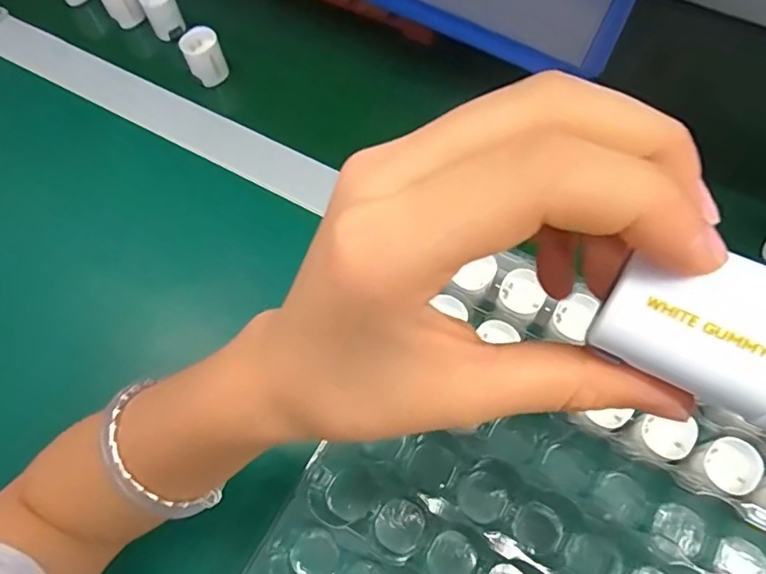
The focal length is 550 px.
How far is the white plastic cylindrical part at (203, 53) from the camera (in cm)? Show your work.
Endpoints: (191, 28), (219, 85)
Real size ≈ 5.4 cm
Size in the image = sqrt((219 - 191)^2 + (85 - 28)^2) = 64 px
Distance = focal length * real size / size in the image = 550 * 5.4 / 64 = 46.4 cm
